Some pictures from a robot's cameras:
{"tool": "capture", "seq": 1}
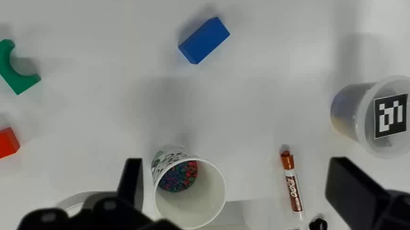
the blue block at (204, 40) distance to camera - 44.6cm
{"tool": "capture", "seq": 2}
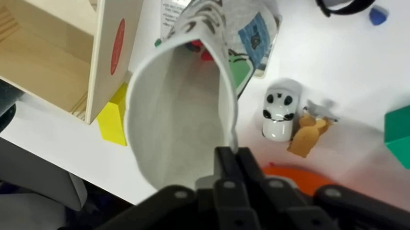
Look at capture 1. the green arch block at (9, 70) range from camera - 40.0cm
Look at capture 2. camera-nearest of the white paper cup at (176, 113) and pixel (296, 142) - the white paper cup at (176, 113)
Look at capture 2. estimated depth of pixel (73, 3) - 27.2cm
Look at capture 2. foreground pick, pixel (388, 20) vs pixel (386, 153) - pixel (388, 20)
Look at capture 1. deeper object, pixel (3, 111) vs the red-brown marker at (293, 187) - the red-brown marker at (293, 187)
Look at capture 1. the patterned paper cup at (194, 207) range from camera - 44.4cm
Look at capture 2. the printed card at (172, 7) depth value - 24.8cm
